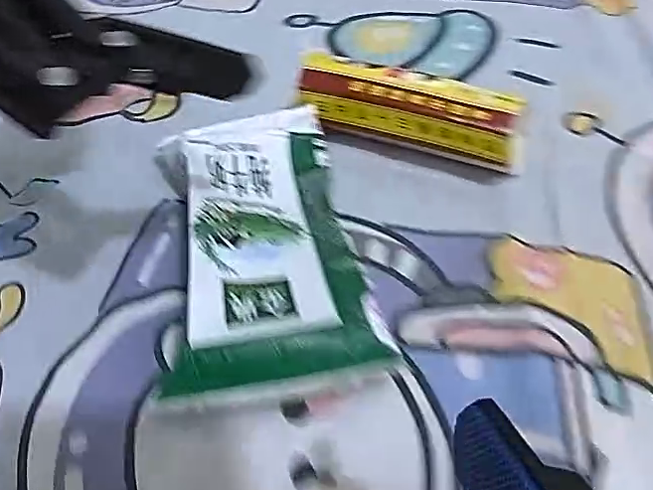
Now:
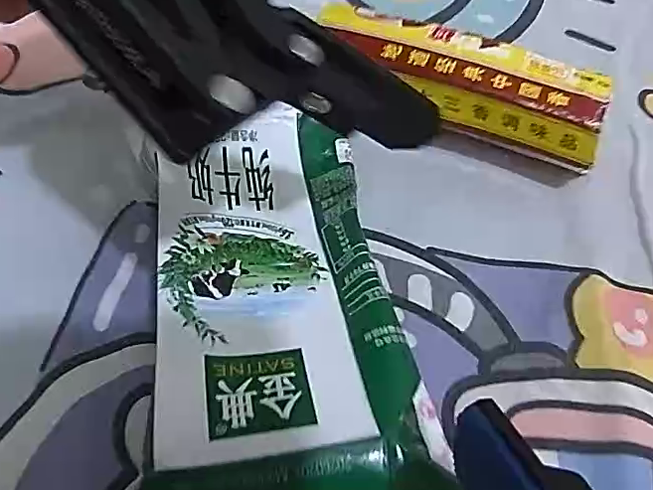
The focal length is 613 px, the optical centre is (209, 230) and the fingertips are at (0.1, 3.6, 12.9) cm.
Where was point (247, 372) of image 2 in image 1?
[252, 291]
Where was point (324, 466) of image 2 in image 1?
[305, 344]
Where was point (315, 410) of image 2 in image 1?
[299, 313]
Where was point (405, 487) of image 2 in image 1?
[360, 355]
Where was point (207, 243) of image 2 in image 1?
[223, 214]
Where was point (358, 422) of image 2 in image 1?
[328, 318]
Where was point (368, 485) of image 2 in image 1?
[335, 355]
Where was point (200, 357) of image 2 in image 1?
[219, 281]
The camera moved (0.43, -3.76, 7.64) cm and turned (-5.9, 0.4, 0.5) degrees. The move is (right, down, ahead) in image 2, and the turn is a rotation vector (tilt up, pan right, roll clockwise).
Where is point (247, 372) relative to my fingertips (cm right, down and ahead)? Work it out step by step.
Same point in image 1: (252, 291)
Lens distortion: small
Corrected for the turn = (252, 291) rotated by (5.9, -0.4, -0.5) degrees = (248, 227)
Parallax in y = 227 - 372 = -145 px
Pixels from centre = 227 - 230 = -3 px
Depth = (focal length * move down - pixels from centre * move ahead) / parallax = (613 * (-3.76) - (-3) * 7.64) / (-145) = (-2304.88 - (-22.92)) / (-145) = -2281.96 / (-145) = 15.7 cm
Right of the camera = (x - centre x) * depth / focal length = (247 - 209) * 15.7 / 613 = 1.0 cm
Down from the camera = (y - centre y) * depth / focal length = (372 - 230) * 15.7 / 613 = 3.6 cm
From the fingertips = (right, down, depth) - fingertips = (1.0, 3.6, 15.7) - (0.1, 3.6, 12.9) = (0.9, 0.0, 2.8) cm
Between the fingers? no
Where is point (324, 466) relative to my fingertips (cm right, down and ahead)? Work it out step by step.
Same point in image 1: (305, 344)
Lens distortion: large, but it mostly cancels out here
Corrected for the turn = (305, 344) rotated by (5.9, -0.4, -0.5) degrees = (300, 279)
Parallax in y = 279 - 466 = -187 px
Pixels from centre = 279 - 230 = 49 px
Depth = (focal length * move down - pixels from centre * move ahead) / parallax = (613 * (-3.76) - 49 * 7.64) / (-187) = (-2304.88 - 374.36) / (-187) = -2679.24 / (-187) = 14.3 cm
Right of the camera ≈ 2.9 cm
Down from the camera ≈ 5.9 cm
From the fingertips = (right, down, depth) - fingertips = (2.9, 5.9, 14.3) - (0.1, 3.6, 12.9) = (2.8, 2.3, 1.4) cm
Between the fingers? no
